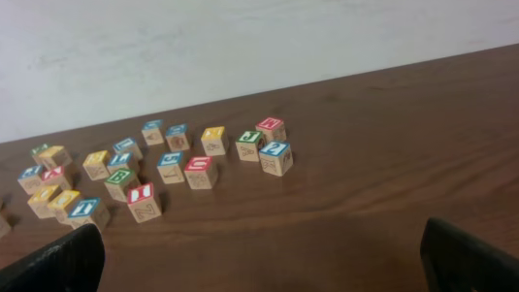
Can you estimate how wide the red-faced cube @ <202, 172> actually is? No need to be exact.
Roughly 0.04 metres
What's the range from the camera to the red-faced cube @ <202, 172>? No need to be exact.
Roughly 0.38 metres
